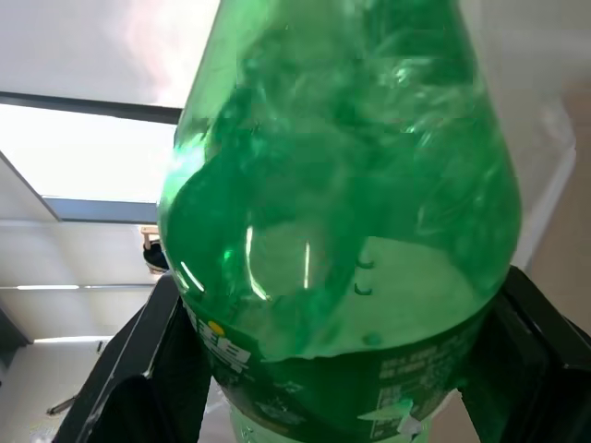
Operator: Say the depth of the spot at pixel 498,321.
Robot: 67 mm
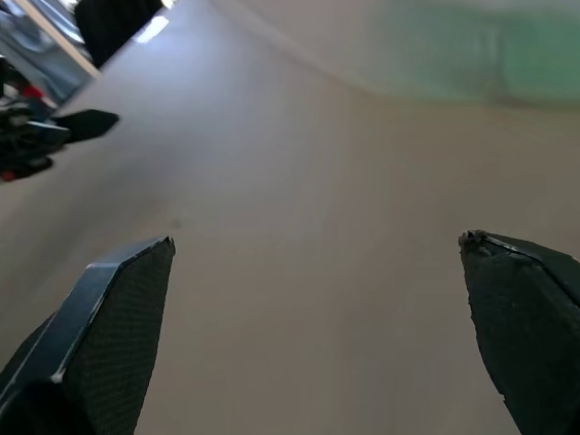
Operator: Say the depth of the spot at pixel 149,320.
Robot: 83 mm
